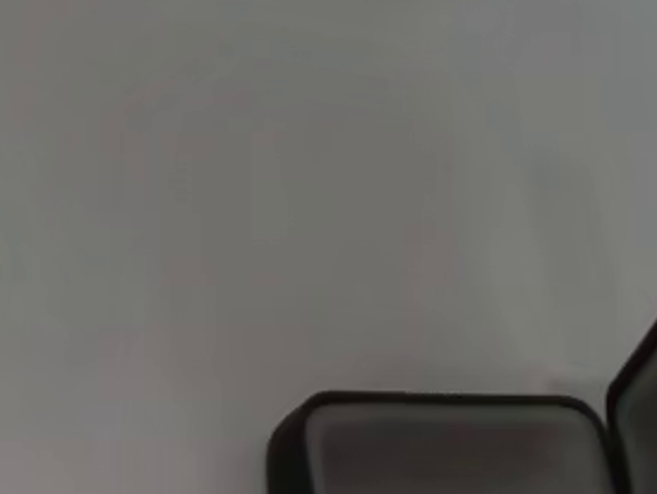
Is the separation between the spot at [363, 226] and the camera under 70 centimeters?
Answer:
Yep
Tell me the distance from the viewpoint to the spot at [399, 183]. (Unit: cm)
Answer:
30.2
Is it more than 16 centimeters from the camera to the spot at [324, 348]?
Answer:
Yep
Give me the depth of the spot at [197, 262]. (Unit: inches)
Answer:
10.8
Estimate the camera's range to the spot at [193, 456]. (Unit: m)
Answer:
0.256
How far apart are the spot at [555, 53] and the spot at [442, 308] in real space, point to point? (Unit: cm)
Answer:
7.9
